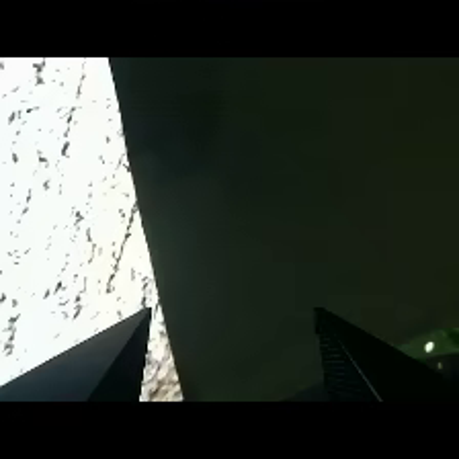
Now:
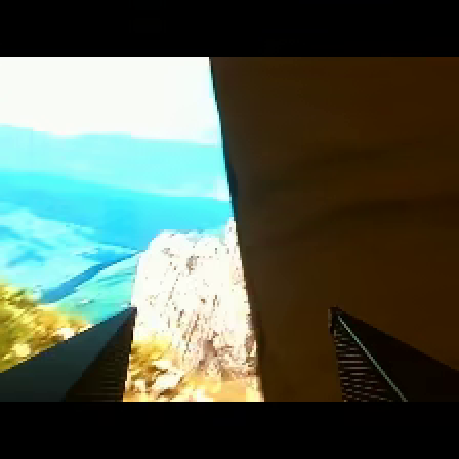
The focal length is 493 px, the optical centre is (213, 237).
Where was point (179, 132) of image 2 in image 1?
out of view
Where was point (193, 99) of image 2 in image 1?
out of view
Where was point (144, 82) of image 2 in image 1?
out of view
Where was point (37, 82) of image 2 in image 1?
out of view
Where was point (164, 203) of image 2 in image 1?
out of view
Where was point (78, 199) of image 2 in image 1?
out of view
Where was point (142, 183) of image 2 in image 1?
out of view
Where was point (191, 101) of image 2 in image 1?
out of view
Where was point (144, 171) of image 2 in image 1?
out of view
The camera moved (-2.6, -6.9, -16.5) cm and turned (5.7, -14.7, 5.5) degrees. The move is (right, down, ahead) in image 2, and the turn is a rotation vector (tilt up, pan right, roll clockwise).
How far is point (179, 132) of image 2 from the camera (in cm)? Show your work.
In image 1: out of view, so can't triangulate
Depth ~ 39.3 cm
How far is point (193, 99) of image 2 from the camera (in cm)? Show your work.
In image 1: out of view, so can't triangulate
Depth ~ 39.4 cm
